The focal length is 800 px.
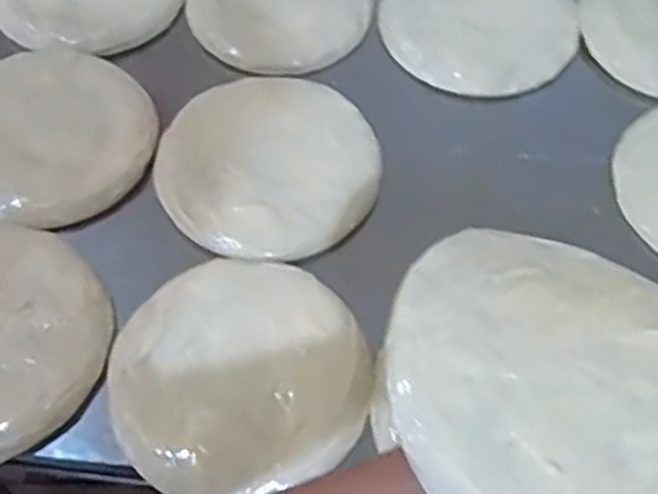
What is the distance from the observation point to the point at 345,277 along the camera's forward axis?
711mm

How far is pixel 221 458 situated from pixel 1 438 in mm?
173

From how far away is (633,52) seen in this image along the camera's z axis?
807 millimetres

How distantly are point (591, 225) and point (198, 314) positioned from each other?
35.9 cm

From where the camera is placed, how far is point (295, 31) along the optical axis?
82.2cm

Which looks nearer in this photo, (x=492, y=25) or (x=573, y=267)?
(x=573, y=267)

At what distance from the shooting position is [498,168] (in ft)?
2.492

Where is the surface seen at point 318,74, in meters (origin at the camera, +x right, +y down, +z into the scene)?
(-0.010, -0.177, 0.803)

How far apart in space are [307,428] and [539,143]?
0.360m

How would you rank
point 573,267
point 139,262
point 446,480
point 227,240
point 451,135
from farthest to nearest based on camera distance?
point 139,262, point 451,135, point 227,240, point 573,267, point 446,480

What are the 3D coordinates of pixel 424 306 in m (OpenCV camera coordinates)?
(0.052, 0.031, 0.436)

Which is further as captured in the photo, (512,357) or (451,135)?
(451,135)

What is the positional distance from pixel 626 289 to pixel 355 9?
1.593 ft

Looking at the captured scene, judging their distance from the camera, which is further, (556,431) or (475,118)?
(475,118)

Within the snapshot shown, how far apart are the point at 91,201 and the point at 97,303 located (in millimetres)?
107

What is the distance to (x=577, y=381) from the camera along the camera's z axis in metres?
0.421

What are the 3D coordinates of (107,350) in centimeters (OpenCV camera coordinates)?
(-17.9, 8.2, 65.2)

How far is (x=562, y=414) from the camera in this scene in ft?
1.343

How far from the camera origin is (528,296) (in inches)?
17.73

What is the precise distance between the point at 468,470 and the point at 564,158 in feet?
1.458

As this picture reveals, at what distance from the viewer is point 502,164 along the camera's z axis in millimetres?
761

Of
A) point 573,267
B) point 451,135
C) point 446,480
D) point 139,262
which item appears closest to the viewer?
point 446,480

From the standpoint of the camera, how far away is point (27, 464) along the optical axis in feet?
2.012
